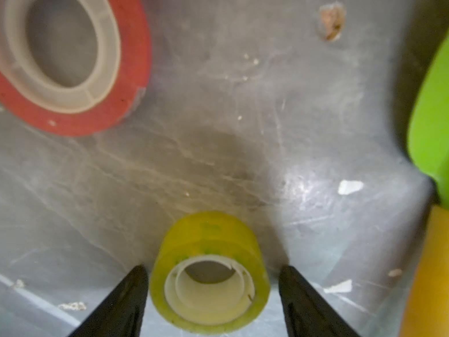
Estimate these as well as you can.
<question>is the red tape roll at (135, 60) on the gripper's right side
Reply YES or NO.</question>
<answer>NO</answer>
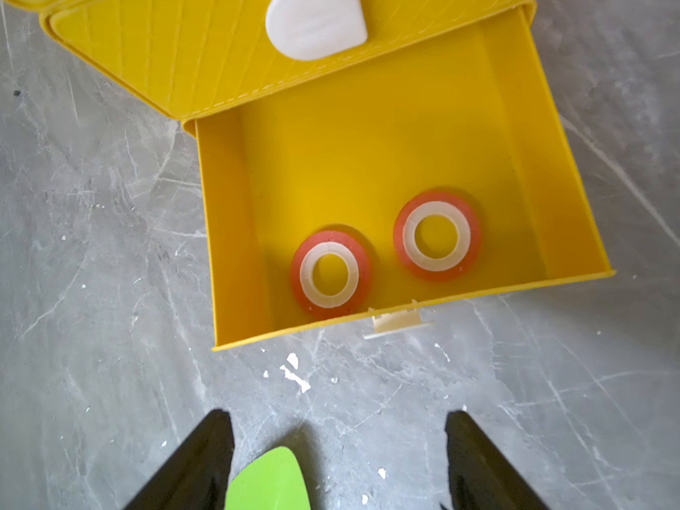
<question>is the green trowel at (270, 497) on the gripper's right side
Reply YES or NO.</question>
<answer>NO</answer>
